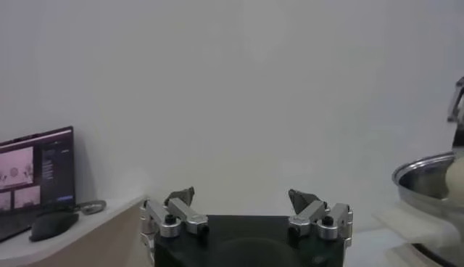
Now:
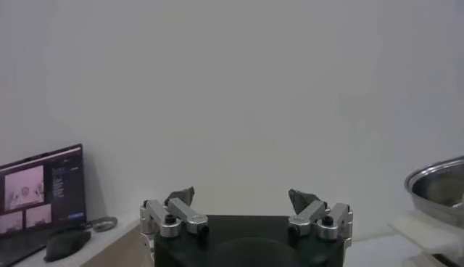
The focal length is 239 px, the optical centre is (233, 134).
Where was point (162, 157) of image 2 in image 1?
[154, 142]
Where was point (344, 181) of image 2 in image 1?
[335, 174]
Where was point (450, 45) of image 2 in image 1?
[449, 41]
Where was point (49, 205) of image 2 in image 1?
[38, 187]
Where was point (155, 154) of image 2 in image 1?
[147, 140]
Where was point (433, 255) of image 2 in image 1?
[414, 245]
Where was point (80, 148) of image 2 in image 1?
[71, 130]
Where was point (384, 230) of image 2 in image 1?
[372, 223]
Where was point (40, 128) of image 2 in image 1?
[30, 109]
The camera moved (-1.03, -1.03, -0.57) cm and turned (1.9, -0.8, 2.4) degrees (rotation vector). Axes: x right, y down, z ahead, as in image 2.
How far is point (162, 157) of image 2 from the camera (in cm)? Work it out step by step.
In image 1: (154, 142)
Lens distortion: small
With the camera's turn undone = (154, 142) rotated by (-1.9, 0.8, -2.4) degrees = (158, 153)
Parallax in x = 158 - 162 = -4 px, too small to triangulate
Estimated depth ~ 73.1 cm
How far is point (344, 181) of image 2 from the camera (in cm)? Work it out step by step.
In image 1: (335, 174)
Lens distortion: small
With the camera's turn undone = (335, 174) rotated by (-1.9, 0.8, -2.4) degrees = (341, 178)
Parallax in x = 341 - 344 = -3 px, too small to triangulate
Estimated depth ~ 63.8 cm
